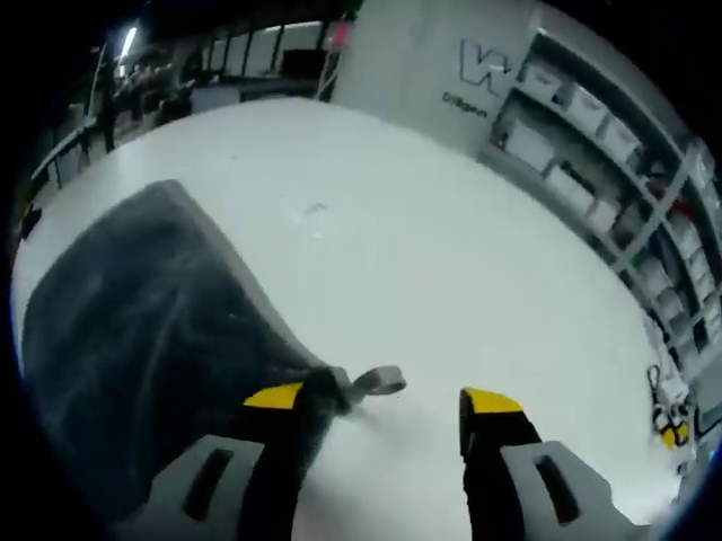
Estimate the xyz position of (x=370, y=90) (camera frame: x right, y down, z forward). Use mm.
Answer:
(-54, -1937, 1863)

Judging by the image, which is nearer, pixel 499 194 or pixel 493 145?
pixel 499 194

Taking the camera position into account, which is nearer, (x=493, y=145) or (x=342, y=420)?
(x=342, y=420)

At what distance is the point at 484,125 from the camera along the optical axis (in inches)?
65.68

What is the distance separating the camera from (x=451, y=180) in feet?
1.347

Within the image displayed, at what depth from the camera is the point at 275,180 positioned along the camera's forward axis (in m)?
0.262

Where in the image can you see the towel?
(135,338)

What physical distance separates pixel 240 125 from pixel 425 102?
2068 mm

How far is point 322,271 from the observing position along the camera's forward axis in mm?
190

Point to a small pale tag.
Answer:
[378,381]

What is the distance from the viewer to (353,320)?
0.554 feet

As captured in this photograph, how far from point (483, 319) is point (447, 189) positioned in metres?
0.256

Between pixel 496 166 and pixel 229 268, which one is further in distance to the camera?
pixel 496 166

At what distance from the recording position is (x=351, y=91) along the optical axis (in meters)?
1.923

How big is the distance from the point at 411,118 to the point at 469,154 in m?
0.672

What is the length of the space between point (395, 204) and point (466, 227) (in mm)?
102

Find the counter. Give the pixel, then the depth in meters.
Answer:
(451,259), 0.246 meters

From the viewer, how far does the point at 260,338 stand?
0.435 ft

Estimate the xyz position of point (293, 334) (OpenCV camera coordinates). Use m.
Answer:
(-0.054, 0.035, 0.149)

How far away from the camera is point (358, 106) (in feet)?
6.620
